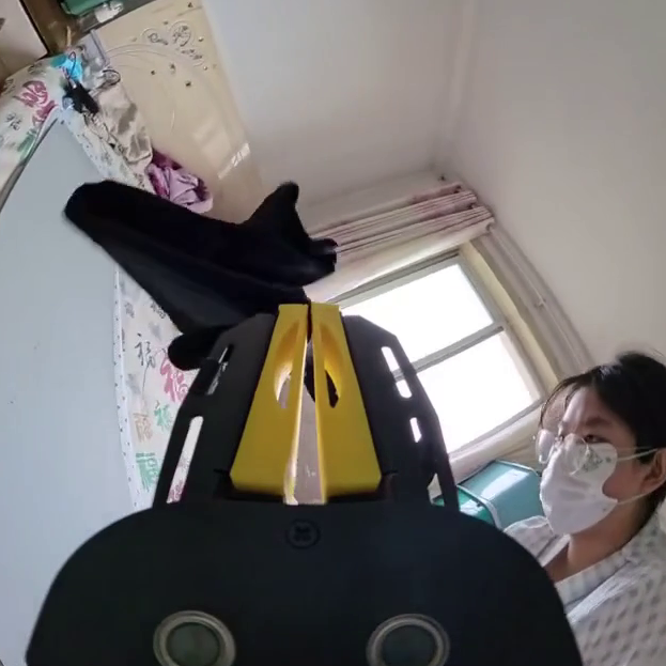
- Which of these two is further from the camera: the spot at (568,250), the spot at (265,563)? Tell me briefly.
- The spot at (568,250) is farther.
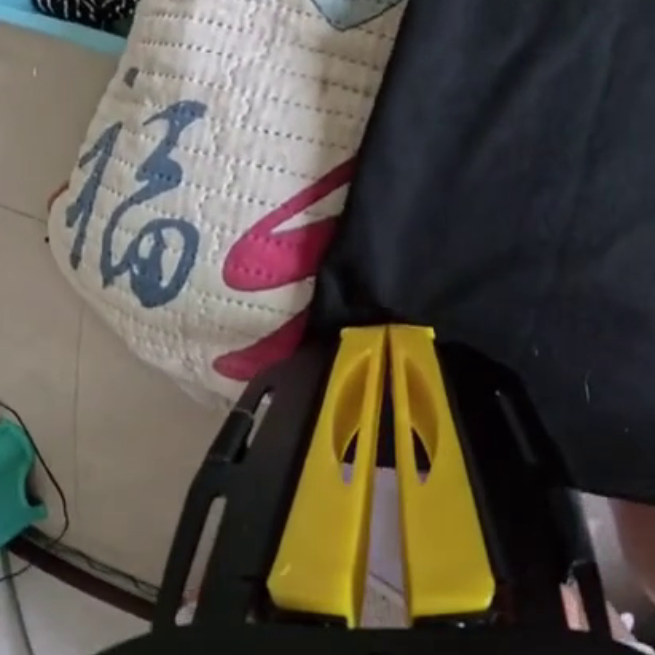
- Which of these two is further from the camera: the spot at (184,209), the spot at (85,529)? Tell me briefly.
- The spot at (85,529) is farther.
